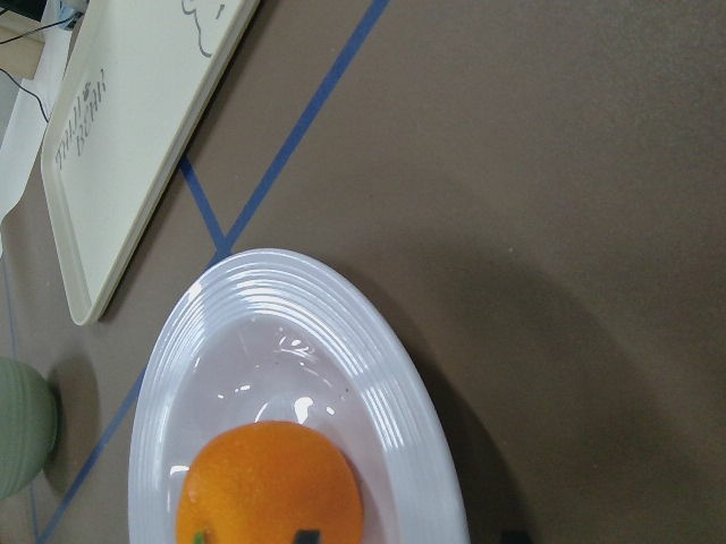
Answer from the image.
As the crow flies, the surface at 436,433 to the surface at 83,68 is 53.7 centimeters.
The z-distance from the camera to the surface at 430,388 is 19.9 centimeters.
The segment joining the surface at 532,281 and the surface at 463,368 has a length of 4.1 centimeters.
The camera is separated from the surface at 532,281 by 17.5 centimeters.
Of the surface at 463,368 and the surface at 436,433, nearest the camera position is the surface at 436,433.
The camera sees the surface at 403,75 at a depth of 22.6 centimeters.
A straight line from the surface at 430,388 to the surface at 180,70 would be 29.8 centimeters long.
